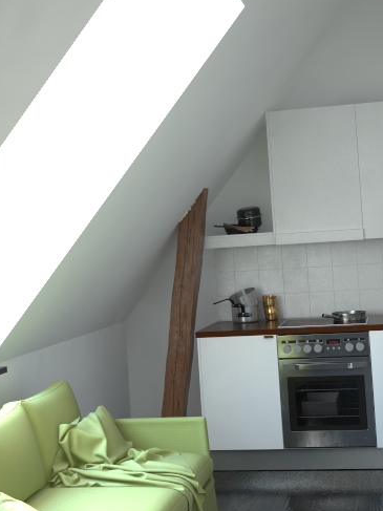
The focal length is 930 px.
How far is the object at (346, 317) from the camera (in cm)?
630.4
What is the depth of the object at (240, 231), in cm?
657.4
